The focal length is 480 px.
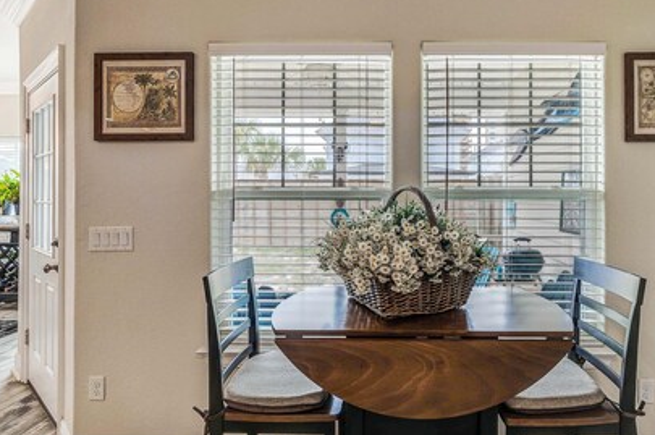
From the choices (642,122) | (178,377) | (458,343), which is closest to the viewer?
(458,343)

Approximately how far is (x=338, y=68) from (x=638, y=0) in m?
1.37

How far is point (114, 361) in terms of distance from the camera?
2.34 metres

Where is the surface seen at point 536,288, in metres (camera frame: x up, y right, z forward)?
(-0.33, 0.96, 2.10)

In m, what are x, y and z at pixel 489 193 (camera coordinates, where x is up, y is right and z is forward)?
(0.11, 0.74, 2.10)

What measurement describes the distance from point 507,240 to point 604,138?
2.06 feet

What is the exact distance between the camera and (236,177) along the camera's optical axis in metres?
2.29

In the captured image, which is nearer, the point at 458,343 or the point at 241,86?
the point at 458,343

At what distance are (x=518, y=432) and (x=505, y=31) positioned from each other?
5.33 ft

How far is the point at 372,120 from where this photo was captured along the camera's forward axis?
2172mm

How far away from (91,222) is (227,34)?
1.04 m

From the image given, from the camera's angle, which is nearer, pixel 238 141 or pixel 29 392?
pixel 238 141

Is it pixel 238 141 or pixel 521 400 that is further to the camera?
pixel 238 141

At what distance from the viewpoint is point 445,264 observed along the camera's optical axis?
1441 mm

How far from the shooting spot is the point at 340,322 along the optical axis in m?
1.49

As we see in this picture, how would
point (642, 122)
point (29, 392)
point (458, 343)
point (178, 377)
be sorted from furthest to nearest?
point (29, 392) > point (178, 377) > point (642, 122) > point (458, 343)

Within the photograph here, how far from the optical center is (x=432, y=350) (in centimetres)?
135

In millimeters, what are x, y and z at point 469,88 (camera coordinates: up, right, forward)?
(585, 647, 2086)

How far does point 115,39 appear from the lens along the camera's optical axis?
7.56ft

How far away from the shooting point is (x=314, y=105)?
221cm

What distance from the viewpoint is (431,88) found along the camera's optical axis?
2.11 meters

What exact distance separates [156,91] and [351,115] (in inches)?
34.5

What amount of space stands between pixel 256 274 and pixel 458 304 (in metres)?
1.06
